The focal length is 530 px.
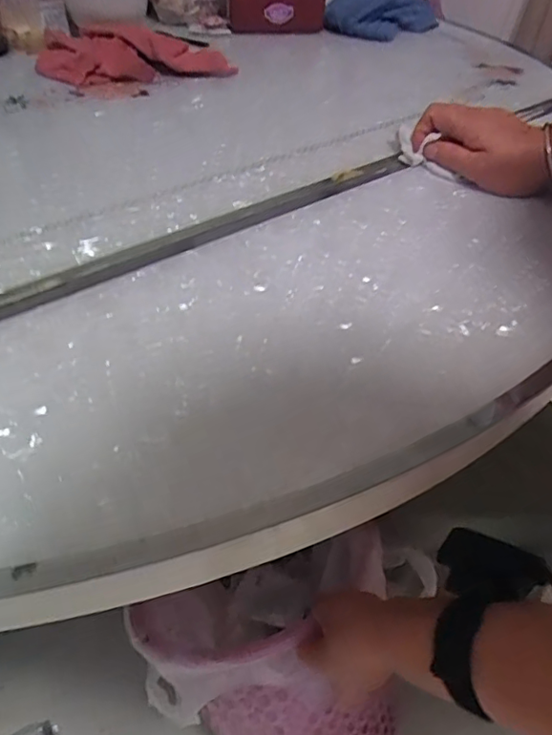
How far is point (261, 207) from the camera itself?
433mm

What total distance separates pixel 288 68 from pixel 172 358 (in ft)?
2.017

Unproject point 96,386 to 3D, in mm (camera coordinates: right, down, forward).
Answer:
(-95, 10, 284)

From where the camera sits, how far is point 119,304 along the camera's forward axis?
33.3 cm

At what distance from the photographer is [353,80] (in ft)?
2.362

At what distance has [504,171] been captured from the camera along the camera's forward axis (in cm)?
45.7

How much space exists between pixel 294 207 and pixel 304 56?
47.1 centimetres

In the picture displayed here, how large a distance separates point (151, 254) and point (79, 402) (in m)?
0.137

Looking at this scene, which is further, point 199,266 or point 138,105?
point 138,105

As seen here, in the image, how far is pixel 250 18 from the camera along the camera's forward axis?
812mm

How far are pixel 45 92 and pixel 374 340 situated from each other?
1.682 feet

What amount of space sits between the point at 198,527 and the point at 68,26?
2.572 feet

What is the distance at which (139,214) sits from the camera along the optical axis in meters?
0.410

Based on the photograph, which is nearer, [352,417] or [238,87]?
[352,417]

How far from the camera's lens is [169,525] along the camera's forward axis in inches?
9.10

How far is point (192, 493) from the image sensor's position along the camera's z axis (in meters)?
0.243

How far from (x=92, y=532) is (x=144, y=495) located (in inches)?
1.05

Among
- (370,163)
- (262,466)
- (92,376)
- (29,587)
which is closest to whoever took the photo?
(29,587)

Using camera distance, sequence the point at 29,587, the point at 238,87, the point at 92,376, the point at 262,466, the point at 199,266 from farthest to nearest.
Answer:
the point at 238,87 > the point at 199,266 > the point at 92,376 > the point at 262,466 > the point at 29,587

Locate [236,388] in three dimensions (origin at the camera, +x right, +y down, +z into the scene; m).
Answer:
(-0.022, 0.011, 0.291)

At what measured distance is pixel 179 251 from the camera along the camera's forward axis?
1.244 ft

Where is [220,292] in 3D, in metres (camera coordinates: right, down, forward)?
(-0.037, -0.049, 0.351)

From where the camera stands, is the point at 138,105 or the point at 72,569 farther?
the point at 138,105
